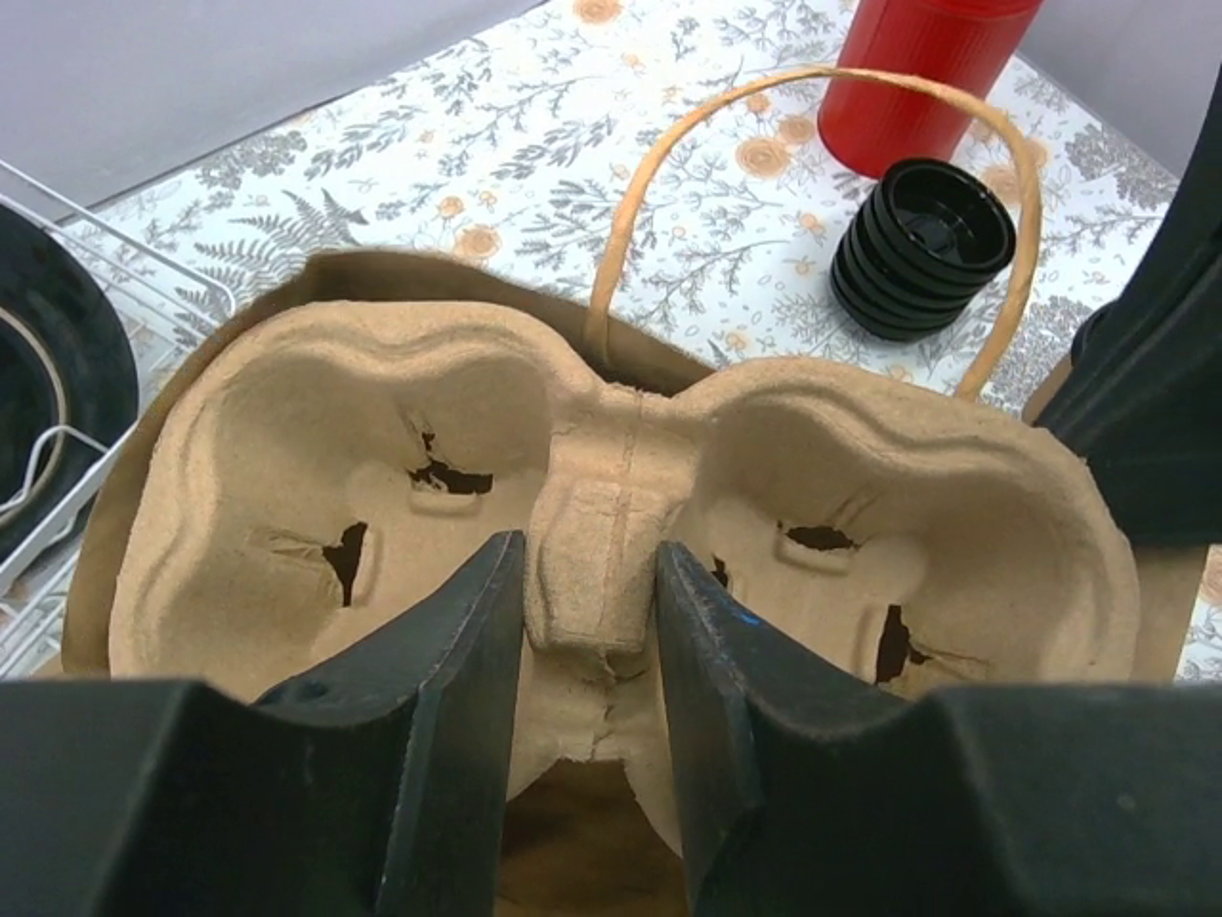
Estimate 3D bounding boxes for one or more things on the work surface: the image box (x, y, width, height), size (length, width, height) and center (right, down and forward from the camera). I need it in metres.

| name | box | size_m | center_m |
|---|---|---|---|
| black ribbed plastic cup | [831, 159, 185, 183] | [0.095, 0.084, 0.090] | [0.192, -0.124, 0.473] |

